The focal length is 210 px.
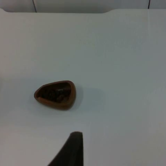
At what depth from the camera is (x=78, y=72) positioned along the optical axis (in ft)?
1.812

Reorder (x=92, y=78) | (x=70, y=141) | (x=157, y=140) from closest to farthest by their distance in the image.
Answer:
(x=70, y=141)
(x=157, y=140)
(x=92, y=78)

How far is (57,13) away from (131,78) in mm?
390

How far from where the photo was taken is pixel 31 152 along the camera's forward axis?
41.6cm

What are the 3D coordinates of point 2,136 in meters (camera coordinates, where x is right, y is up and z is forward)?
(-0.166, -0.111, 0.445)

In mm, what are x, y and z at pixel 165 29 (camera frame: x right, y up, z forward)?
(251, 164, 645)

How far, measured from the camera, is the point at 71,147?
9.7 centimetres

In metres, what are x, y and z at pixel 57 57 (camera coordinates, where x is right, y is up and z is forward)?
(-0.073, 0.074, 0.601)

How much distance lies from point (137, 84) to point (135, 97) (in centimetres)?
4.3

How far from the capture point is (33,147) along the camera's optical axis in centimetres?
42.2

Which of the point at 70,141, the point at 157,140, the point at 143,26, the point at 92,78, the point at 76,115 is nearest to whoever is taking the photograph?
the point at 70,141

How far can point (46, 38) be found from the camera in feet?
2.169

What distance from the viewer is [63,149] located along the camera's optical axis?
0.095 m

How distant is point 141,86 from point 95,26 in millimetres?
284

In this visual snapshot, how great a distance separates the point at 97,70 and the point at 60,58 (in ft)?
0.378

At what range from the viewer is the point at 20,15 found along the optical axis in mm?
763

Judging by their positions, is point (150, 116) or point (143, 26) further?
point (143, 26)

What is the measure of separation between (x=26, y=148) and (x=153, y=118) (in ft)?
0.883

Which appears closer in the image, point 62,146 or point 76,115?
point 62,146

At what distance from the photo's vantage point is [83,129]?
44.0 cm

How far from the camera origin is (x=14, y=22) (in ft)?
2.408

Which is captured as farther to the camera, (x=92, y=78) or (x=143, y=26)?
(x=143, y=26)

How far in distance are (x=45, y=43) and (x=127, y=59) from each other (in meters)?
0.251
